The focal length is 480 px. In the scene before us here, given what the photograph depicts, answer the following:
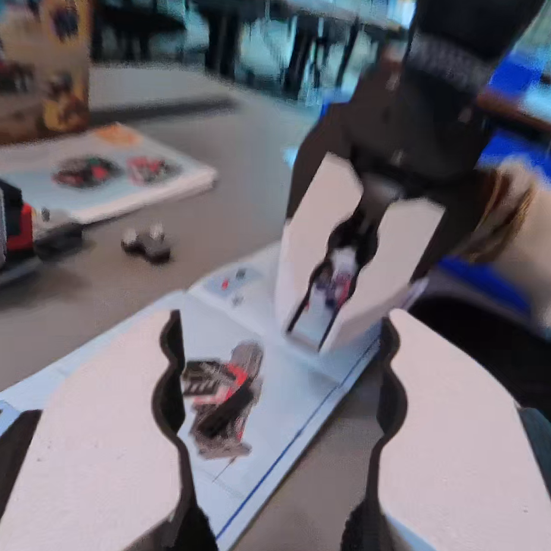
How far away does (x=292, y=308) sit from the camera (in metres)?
0.234

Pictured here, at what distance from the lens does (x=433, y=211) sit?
0.804 ft

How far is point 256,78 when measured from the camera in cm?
455.9

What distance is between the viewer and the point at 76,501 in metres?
0.069

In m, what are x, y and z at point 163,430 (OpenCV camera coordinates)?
(-0.020, 0.028, 0.082)

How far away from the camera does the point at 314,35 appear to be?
4.214 metres

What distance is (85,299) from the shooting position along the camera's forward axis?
0.289 m

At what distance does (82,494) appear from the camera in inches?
2.74

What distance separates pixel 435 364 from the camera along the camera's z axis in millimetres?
100

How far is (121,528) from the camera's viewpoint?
64 mm
